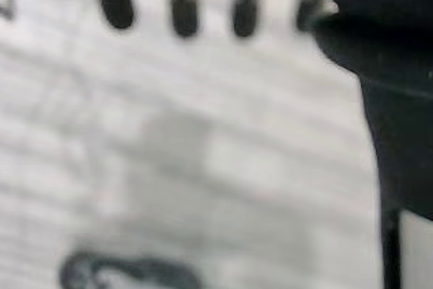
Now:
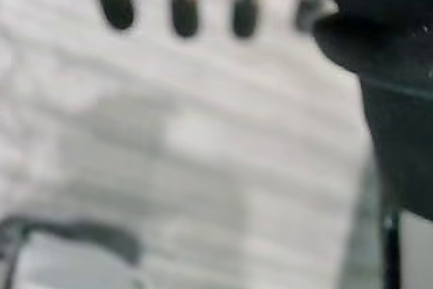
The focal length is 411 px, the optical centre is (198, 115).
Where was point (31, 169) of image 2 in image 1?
[100, 205]
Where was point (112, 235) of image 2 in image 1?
[176, 273]
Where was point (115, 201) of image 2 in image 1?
[179, 238]
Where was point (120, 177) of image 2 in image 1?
[184, 214]
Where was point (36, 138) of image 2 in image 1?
[104, 174]
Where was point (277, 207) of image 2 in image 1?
[345, 247]
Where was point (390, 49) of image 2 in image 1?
on the gripper
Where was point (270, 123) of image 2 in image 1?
[335, 158]
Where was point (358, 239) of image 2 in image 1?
out of view
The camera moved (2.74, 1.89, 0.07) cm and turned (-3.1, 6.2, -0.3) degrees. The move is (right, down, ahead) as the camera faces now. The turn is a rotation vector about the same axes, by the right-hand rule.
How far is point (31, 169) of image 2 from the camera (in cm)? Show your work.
In image 1: (100, 205)
Lens distortion: small
With the camera's turn undone = (100, 205) rotated by (3.1, -6.2, 0.3) degrees = (52, 184)
Disparity in x = 52 − 31 = 21 px
Pixels from centre = 52 − 198 = -146 px
Depth = (focal length × move right − pixels from centre × move ahead) / disparity = (411 × 2.74 − (-146) × 0.07) / 21 = (1126.14 − (-10.22)) / 21 = 1136.36 / 21 = 54.1 cm
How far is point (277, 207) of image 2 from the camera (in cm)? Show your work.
In image 1: (345, 247)
Lens distortion: small
With the camera's turn undone = (345, 247) rotated by (3.1, -6.2, 0.3) degrees = (294, 220)
Disparity in x = 294 − 277 = 17 px
Pixels from centre = 294 − 198 = 96 px
Depth = (focal length × move right − pixels from centre × move ahead) / disparity = (411 × 2.74 − 96 × 0.07) / 17 = (1126.14 − 6.72) / 17 = 1119.42 / 17 = 65.8 cm
